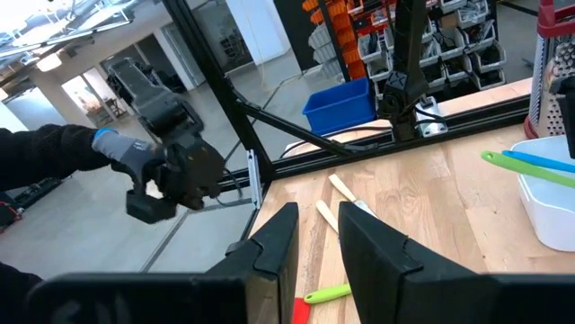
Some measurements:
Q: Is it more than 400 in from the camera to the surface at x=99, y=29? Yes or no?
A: no
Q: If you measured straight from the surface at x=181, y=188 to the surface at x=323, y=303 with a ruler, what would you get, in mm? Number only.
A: 264
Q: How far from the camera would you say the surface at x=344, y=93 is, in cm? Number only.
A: 259.3
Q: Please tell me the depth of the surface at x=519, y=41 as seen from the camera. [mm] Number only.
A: 2645
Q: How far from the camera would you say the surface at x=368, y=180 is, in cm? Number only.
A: 62.7
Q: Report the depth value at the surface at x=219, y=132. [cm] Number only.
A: 382.5
